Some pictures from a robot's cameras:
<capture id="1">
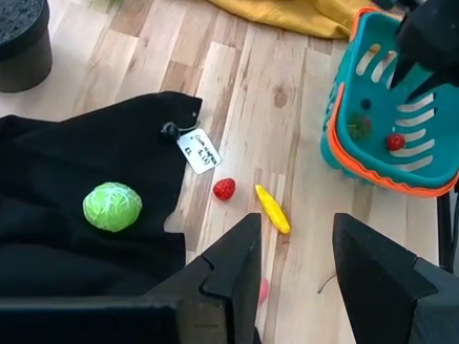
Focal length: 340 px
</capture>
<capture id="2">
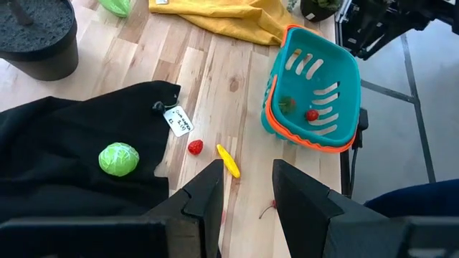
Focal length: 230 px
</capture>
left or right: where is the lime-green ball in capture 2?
left
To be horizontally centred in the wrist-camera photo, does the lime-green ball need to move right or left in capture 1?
right
